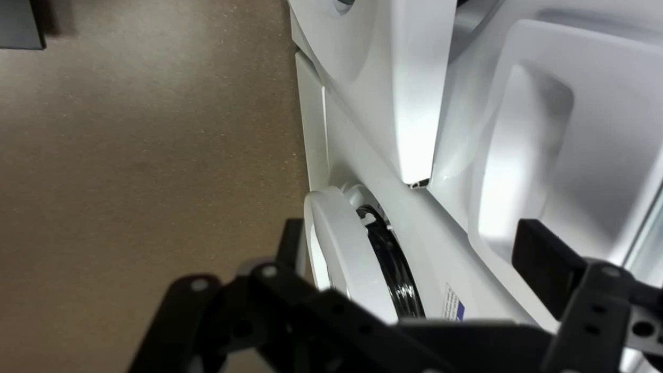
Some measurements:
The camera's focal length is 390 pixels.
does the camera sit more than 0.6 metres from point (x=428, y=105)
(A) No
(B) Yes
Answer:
A
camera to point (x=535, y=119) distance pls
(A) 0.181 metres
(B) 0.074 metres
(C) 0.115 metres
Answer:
A
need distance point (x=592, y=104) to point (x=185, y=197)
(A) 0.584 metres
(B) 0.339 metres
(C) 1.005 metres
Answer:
C
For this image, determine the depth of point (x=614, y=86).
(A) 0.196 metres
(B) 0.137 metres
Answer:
B
